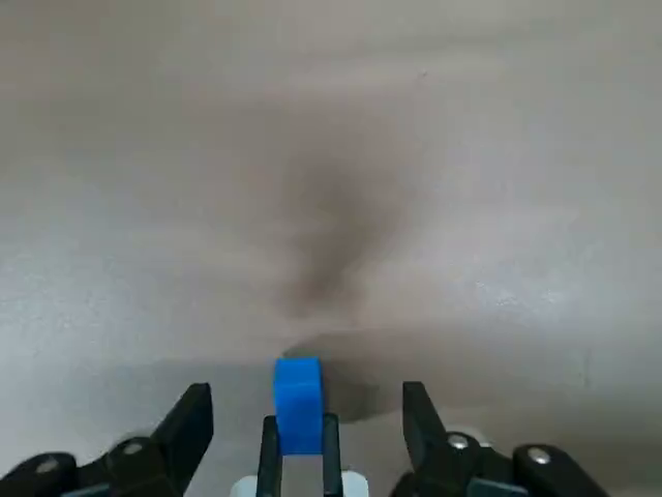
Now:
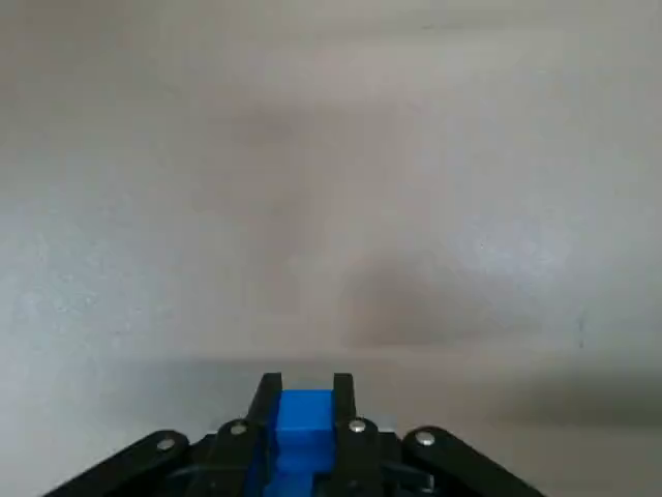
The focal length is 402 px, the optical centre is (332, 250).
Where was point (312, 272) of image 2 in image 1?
[311, 317]
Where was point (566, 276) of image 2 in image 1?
[568, 314]
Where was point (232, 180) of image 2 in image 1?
[226, 228]
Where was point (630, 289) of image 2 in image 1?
[634, 325]
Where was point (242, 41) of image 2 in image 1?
[233, 90]
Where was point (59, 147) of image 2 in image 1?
[47, 198]
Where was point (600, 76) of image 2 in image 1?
[597, 117]
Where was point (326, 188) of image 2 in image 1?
[322, 234]
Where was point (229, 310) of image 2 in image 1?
[226, 356]
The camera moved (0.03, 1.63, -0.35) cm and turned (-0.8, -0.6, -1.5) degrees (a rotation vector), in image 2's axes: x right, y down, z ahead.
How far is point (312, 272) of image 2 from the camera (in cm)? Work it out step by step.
In image 1: (311, 317)
Lens distortion: small
With the camera's turn undone = (311, 317) rotated by (0.8, 0.6, 1.5) degrees = (314, 311)
Shift in y = 311 − 272 = 39 px
Pixels from centre = 311 − 250 = 61 px
Depth = (focal length × move down − pixels from centre × move ahead) / shift = (402 × 1.63 − 61 × (-0.35)) / 39 = (655.26 − (-21.35)) / 39 = 676.61 / 39 = 17.3 cm
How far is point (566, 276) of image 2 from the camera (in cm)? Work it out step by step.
In image 1: (568, 314)
Lens distortion: small
With the camera's turn undone = (568, 314) rotated by (0.8, 0.6, 1.5) degrees = (571, 315)
Shift in y = 315 − 276 = 39 px
Pixels from centre = 315 − 250 = 65 px
Depth = (focal length × move down − pixels from centre × move ahead) / shift = (402 × 1.63 − 65 × (-0.35)) / 39 = (655.26 − (-22.75)) / 39 = 678.01 / 39 = 17.4 cm
